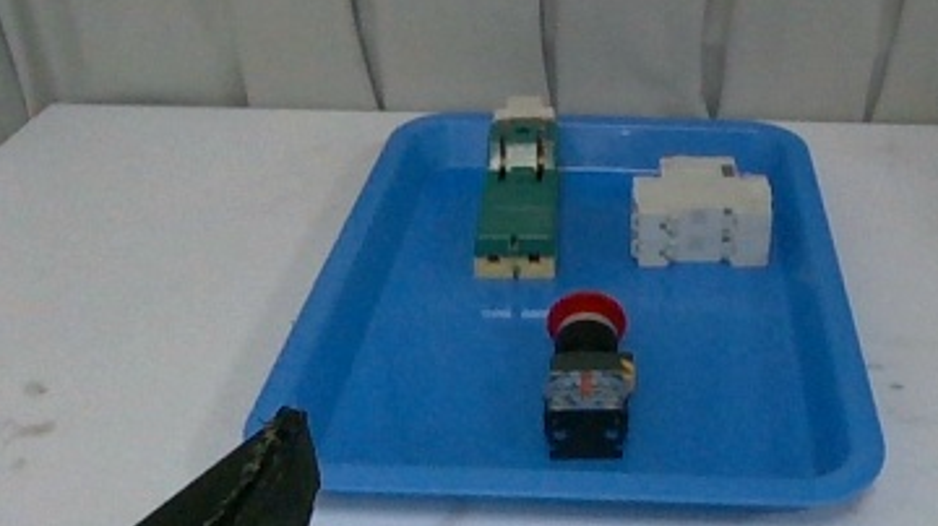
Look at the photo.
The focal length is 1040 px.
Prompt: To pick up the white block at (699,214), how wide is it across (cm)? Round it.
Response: ~8 centimeters

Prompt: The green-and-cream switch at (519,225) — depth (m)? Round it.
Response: ~0.57 meters

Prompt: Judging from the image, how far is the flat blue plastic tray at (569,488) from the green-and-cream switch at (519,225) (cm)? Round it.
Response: ~19 centimeters

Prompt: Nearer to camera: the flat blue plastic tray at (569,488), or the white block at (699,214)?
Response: The flat blue plastic tray

